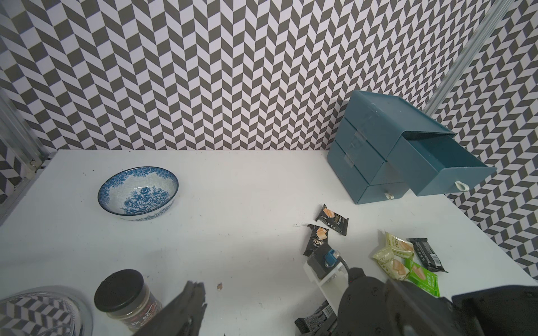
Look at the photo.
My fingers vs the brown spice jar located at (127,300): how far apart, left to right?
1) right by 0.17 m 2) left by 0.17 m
2
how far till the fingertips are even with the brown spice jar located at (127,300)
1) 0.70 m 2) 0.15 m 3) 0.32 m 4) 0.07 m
4
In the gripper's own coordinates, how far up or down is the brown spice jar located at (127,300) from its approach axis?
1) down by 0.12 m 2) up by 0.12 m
1
